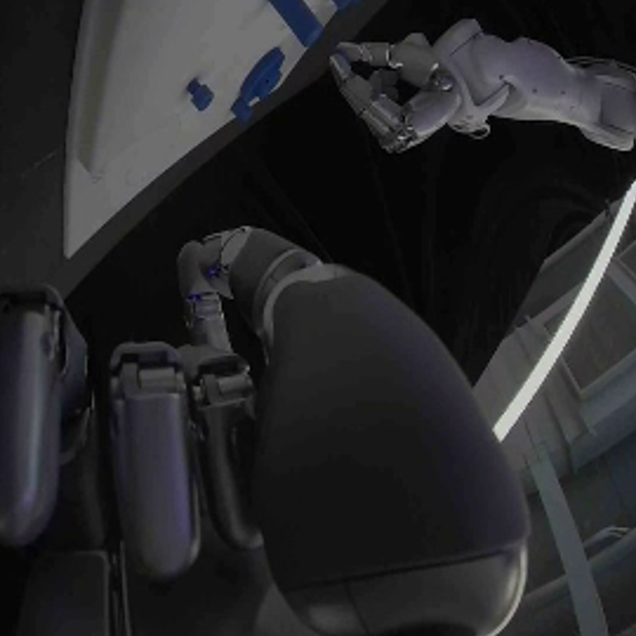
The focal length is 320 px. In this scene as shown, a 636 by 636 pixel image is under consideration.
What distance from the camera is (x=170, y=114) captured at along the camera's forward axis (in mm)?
167

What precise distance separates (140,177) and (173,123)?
0.05 metres

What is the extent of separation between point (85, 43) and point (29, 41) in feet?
0.08

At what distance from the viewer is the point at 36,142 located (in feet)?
0.32

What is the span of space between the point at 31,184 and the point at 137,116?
62mm

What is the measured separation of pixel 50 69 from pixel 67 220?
4.29 inches

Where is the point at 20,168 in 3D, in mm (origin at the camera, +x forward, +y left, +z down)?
(97, 132, -55)

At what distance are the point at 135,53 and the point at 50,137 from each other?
0.06 m

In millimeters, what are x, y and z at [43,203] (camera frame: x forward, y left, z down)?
(132, 153, -52)

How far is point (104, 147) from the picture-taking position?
4.77 inches

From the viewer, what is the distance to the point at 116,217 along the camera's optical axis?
267 millimetres

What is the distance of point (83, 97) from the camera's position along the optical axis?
98mm

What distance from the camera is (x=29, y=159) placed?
9.9 cm

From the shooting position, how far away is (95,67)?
8.7cm

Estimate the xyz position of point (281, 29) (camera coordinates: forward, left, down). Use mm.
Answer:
(241, 28, -208)

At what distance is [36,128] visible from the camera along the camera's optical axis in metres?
0.09

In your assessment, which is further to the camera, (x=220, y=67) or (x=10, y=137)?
(x=220, y=67)

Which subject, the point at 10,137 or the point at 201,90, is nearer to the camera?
the point at 10,137

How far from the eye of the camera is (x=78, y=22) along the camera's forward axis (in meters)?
0.08
